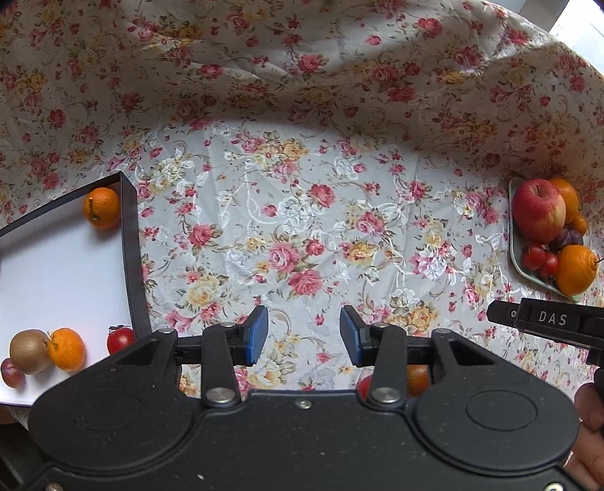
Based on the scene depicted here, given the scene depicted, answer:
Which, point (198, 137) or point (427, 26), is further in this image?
point (198, 137)

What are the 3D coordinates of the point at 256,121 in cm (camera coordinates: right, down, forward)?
(-5.6, -14.5, 30.1)

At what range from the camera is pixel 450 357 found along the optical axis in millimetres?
73

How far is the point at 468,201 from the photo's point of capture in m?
0.289

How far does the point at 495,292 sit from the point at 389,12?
0.316 metres

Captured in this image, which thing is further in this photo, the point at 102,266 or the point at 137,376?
the point at 102,266

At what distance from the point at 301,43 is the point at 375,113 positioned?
0.117 metres

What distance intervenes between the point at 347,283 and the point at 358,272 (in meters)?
0.016

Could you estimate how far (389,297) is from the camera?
247 mm

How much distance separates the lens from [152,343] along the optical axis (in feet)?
0.275

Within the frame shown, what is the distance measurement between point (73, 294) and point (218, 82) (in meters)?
0.277

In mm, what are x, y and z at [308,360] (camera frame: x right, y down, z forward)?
(3, 97, 226)

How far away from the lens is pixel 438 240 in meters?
0.272

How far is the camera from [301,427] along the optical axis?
5.1 centimetres

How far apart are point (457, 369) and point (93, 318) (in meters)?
0.294

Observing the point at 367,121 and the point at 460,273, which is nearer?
the point at 460,273

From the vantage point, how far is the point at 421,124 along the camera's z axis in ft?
0.950

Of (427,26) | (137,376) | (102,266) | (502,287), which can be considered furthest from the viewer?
(502,287)

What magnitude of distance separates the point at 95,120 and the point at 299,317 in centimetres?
34.3

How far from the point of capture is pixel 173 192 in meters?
0.265

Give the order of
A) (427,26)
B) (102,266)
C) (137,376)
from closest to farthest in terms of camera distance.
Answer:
(137,376) < (427,26) < (102,266)

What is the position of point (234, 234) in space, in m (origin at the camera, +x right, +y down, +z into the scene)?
(-0.066, -0.011, 0.256)

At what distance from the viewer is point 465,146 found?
0.295 meters
